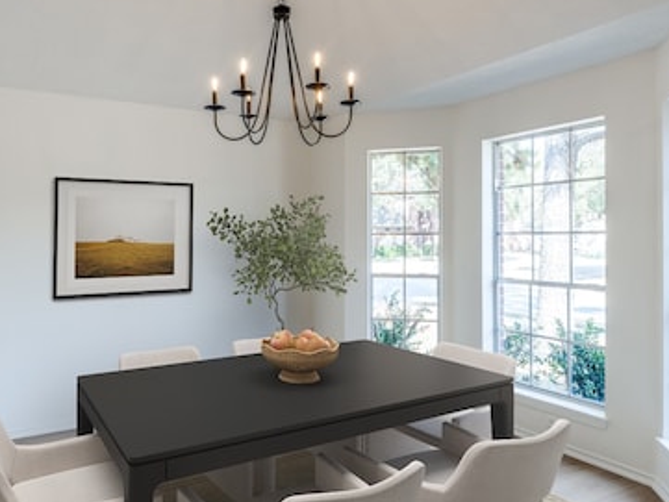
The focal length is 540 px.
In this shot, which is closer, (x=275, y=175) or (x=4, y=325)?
(x=4, y=325)

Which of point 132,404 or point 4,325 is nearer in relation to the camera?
point 132,404

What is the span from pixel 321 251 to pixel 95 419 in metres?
2.50

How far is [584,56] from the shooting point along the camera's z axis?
338 cm

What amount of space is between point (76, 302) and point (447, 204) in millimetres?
2981

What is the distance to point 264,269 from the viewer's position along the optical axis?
13.8 feet

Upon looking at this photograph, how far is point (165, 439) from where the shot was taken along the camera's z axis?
1.69 m

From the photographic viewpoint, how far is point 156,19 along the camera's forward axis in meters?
3.34

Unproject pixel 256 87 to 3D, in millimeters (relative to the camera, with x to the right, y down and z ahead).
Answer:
(-631, -1297, 4232)

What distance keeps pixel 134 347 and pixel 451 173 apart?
2876mm

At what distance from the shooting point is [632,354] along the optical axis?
3.46 meters

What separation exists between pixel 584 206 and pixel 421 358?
66.3 inches

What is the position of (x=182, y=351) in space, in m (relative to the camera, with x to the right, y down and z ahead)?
(-0.86, 0.56, 3.01)

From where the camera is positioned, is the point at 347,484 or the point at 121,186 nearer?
the point at 347,484

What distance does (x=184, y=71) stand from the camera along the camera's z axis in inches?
152

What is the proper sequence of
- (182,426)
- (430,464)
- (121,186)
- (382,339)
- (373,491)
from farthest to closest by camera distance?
(382,339), (121,186), (430,464), (182,426), (373,491)

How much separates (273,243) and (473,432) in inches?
82.3

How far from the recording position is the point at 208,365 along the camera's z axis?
106 inches

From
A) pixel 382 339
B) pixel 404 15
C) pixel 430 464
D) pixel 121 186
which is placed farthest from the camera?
pixel 382 339

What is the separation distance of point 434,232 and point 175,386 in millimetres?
2828

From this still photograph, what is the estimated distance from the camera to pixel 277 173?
4881 mm

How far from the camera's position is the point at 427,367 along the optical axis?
2744 millimetres

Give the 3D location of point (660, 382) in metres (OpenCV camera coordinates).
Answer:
(1.80, 0.73, 3.28)
